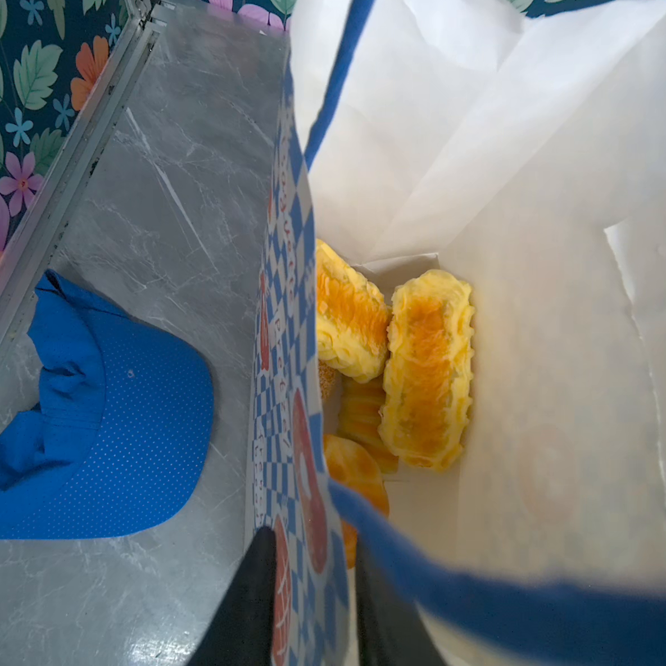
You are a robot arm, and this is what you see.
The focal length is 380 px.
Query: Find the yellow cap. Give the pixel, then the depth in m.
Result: I can't see the yellow cap here.
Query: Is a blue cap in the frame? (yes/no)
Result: yes
